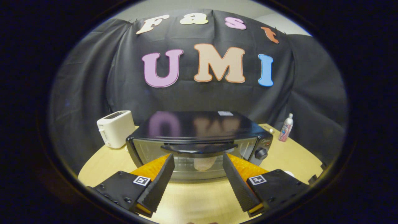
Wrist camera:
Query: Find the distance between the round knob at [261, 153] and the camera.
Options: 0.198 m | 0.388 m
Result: 0.198 m
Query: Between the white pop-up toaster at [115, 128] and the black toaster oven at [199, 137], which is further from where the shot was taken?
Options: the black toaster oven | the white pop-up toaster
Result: the white pop-up toaster
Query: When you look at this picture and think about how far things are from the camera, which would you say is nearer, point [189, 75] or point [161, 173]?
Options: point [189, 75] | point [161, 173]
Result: point [161, 173]
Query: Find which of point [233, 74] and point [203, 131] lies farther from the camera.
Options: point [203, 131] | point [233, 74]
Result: point [233, 74]
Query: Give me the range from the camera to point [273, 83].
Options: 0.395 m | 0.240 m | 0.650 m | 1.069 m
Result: 0.650 m
